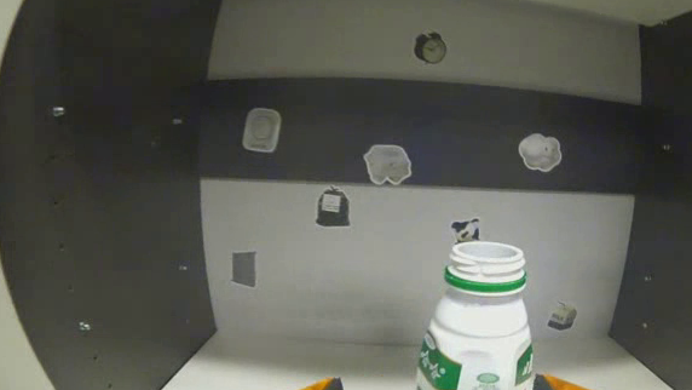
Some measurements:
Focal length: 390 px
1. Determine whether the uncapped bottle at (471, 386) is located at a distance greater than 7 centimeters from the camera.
Yes.
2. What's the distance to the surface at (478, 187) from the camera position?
37.1 centimeters.
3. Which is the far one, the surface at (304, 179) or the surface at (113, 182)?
The surface at (304, 179).
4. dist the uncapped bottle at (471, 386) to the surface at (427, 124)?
28.6 centimeters.
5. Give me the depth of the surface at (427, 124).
36.9 centimeters.
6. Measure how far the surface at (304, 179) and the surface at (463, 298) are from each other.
26.8 centimeters.
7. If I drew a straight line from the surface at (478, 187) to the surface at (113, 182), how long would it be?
33.3 centimeters.
